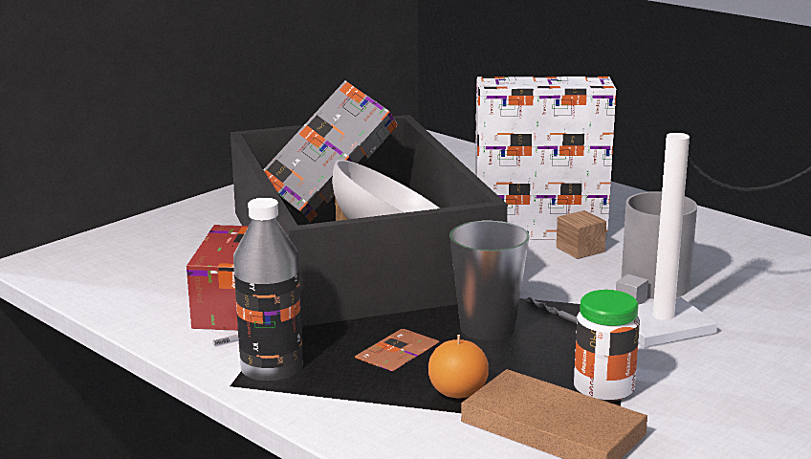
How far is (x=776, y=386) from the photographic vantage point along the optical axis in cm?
127.4

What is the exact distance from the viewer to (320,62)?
1.92 metres

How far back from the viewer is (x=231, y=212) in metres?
1.75

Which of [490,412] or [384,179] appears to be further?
[384,179]

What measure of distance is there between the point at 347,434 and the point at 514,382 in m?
0.18

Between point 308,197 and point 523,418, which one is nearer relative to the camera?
point 523,418

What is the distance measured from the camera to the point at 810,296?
1.47m

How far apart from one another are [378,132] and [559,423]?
0.58 metres

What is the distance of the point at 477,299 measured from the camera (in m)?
1.35

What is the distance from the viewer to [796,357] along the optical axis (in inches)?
52.50

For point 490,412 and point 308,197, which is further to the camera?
point 308,197

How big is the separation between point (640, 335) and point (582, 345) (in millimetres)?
149

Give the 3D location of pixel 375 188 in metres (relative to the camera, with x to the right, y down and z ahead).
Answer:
(-0.040, -0.053, 1.614)

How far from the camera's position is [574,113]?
157.8cm

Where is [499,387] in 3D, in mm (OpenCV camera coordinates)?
(94, 159, 1230)

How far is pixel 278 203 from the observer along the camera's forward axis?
1.44m

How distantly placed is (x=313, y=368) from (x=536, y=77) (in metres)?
0.53
